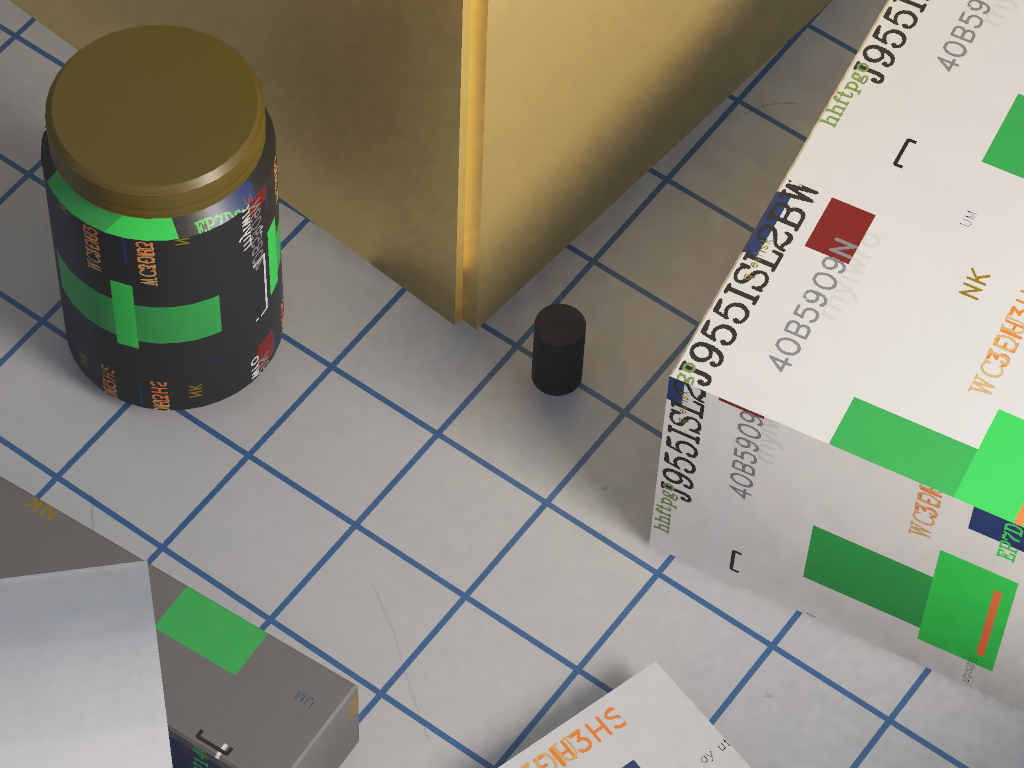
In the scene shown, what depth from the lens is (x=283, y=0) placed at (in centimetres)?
103.0

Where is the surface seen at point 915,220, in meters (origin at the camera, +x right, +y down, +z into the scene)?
(0.120, -0.049, 1.002)

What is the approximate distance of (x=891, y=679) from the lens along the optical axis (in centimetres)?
102.3

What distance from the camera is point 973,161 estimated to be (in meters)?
1.015

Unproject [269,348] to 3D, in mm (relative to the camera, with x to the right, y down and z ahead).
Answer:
(-77, -11, 1069)

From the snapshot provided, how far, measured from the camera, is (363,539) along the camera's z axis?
1.046 metres

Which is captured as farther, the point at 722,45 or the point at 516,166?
the point at 722,45

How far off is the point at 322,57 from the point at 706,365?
16.3 cm

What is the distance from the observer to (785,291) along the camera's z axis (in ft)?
3.235

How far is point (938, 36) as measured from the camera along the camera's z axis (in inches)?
41.02

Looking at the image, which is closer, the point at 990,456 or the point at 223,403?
the point at 990,456

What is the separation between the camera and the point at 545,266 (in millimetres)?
1106

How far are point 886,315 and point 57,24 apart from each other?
32.9 cm

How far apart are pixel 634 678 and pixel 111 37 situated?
246 millimetres

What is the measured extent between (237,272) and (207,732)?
14.3 centimetres

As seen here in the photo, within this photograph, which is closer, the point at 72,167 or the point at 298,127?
the point at 72,167

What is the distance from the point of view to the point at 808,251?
994mm
